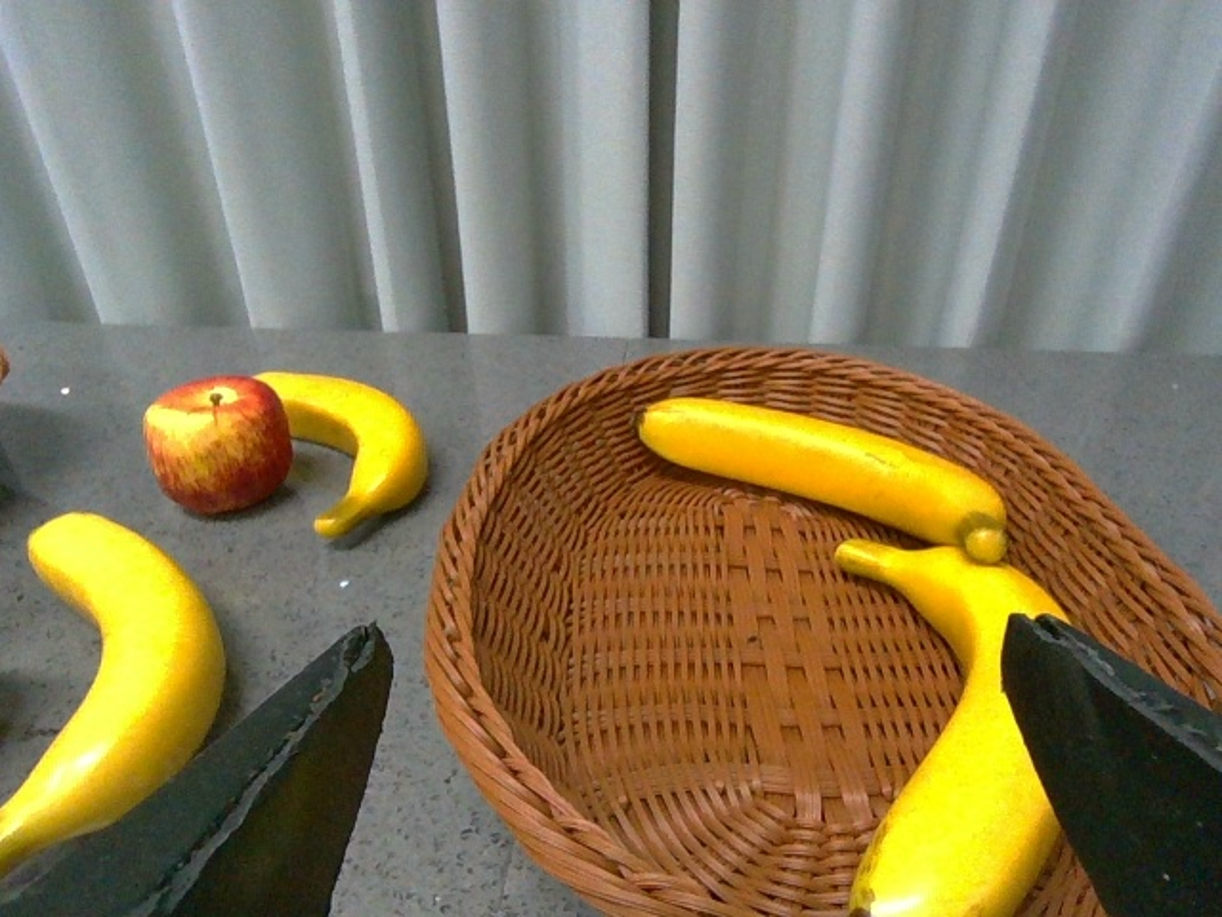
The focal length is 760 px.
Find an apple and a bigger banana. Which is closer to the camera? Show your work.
Apple: at (218, 444), depth ≈ 38.2 cm
Bigger banana: at (961, 845), depth ≈ 18.6 cm
Compare the depths: 18.6 < 38.2
Closer to the camera: bigger banana
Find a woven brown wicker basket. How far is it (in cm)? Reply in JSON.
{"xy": [690, 711], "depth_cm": 27.9}
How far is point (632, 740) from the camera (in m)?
0.267
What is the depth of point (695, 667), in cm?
29.8
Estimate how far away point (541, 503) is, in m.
0.345
